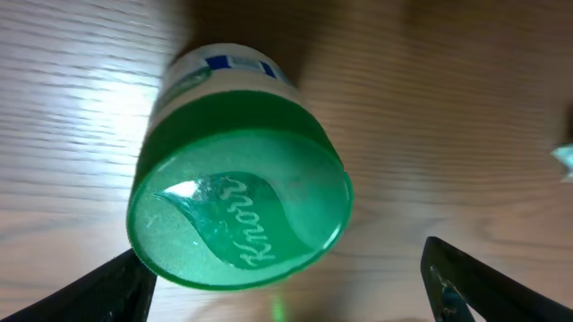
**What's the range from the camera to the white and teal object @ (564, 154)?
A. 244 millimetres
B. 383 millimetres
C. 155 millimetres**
A

